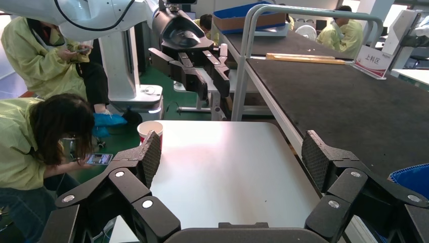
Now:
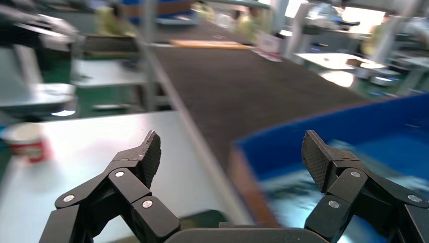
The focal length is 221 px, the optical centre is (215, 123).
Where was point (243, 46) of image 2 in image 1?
[339, 60]
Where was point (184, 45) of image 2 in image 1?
[278, 58]
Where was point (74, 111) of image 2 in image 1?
[159, 109]
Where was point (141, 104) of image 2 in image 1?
[223, 109]
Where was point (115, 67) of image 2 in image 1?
[206, 74]
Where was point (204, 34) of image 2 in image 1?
[295, 47]
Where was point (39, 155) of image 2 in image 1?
hidden
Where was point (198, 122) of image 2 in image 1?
hidden
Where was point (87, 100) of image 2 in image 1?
[172, 101]
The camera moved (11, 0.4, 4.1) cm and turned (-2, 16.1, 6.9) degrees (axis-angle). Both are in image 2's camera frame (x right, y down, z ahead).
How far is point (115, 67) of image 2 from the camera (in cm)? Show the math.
In image 1: (206, 74)
Lens distortion: small
Corrected for the turn = (206, 74) rotated by (2, -16.1, -6.9) degrees = (134, 68)
Shift in x = 134 - 115 = 19 px
Pixels from centre = 134 - 215 = -81 px
Depth = (focal length * move right - pixels from centre * move ahead) / shift = (221 * 11 - (-81) * 4.1) / 19 = (2431 - (-332.1)) / 19 = 2763.1 / 19 = 145.4 cm
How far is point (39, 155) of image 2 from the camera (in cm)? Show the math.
In image 1: hidden, so can't triangulate
Depth ~ 63.4 cm
